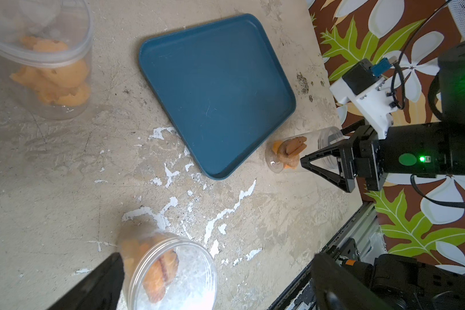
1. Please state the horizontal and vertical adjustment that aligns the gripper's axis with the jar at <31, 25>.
Left: 11.5 cm, up: 10.2 cm
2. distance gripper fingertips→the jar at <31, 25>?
17.3 cm
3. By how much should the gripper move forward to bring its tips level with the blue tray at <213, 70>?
30.5 cm
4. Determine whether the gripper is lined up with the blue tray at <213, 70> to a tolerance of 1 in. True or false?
False
